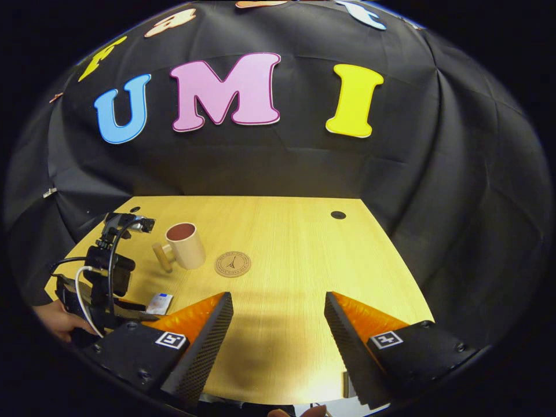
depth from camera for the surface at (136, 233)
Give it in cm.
About 50.1 centimetres from the camera.
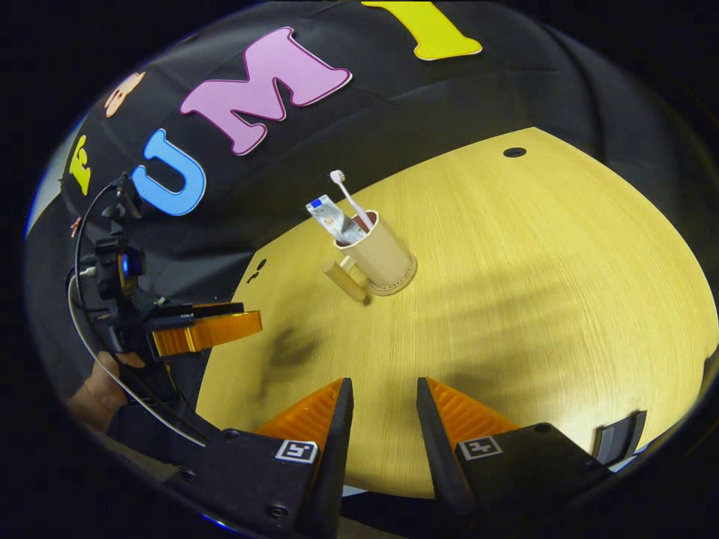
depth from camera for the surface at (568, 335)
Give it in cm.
About 15.6 centimetres from the camera.
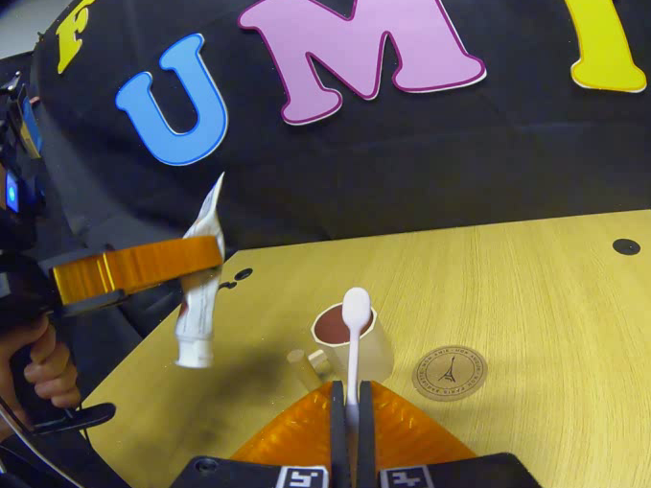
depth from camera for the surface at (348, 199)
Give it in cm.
About 61.5 centimetres from the camera.
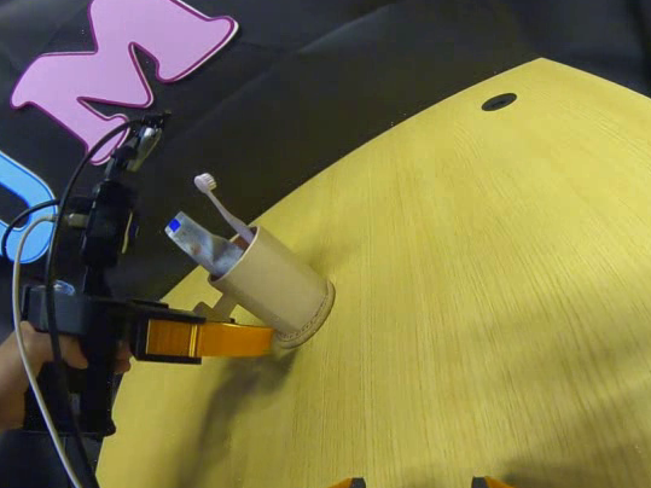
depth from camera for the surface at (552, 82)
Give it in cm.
About 40.3 centimetres from the camera.
